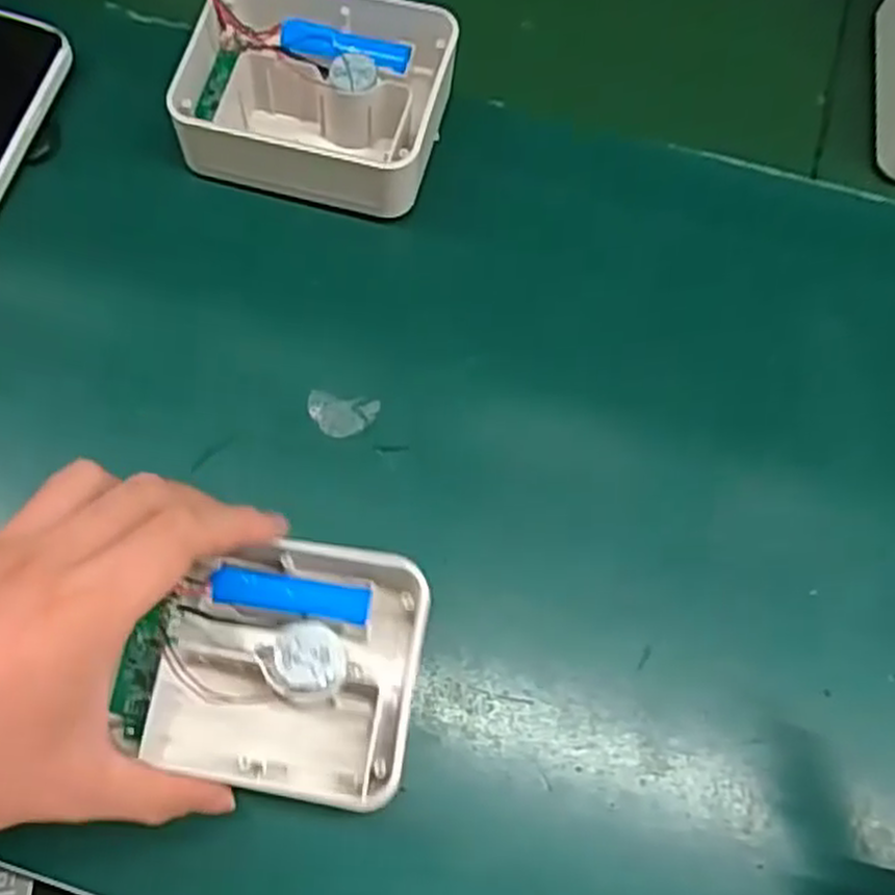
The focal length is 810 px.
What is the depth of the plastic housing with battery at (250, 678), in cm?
33.9
